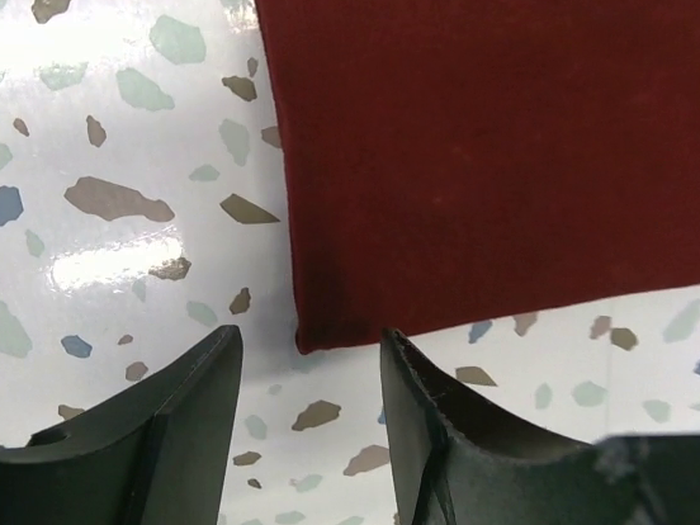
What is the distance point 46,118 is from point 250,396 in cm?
11.0

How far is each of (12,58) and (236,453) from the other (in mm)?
147

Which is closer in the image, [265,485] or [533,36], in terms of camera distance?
[533,36]

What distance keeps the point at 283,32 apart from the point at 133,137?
0.053 m

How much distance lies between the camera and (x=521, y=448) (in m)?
0.065

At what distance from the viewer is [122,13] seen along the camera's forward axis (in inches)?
5.16

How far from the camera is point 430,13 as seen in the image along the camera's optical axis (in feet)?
0.460

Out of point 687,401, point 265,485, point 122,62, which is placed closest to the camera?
point 122,62

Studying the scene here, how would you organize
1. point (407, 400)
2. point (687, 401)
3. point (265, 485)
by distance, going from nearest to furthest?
1. point (407, 400)
2. point (265, 485)
3. point (687, 401)

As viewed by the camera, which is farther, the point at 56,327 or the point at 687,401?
the point at 687,401

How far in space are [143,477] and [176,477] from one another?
0.055ft

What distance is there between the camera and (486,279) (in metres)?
0.173

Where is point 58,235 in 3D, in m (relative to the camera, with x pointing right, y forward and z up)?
(-0.089, 0.148, 0.008)

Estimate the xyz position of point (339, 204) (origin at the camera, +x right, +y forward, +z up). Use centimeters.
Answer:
(-0.3, 15.4, 1.8)

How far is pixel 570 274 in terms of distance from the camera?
0.584 feet

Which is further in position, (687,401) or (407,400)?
(687,401)

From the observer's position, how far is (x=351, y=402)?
185mm

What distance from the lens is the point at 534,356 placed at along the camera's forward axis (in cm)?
19.2

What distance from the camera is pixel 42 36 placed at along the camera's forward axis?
13.0 cm

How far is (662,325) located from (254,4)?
18.9cm

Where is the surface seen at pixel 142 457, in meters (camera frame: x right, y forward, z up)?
(-0.030, 0.070, -0.028)

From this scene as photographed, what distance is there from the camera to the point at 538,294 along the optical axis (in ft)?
0.587

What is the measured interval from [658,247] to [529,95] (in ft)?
0.256
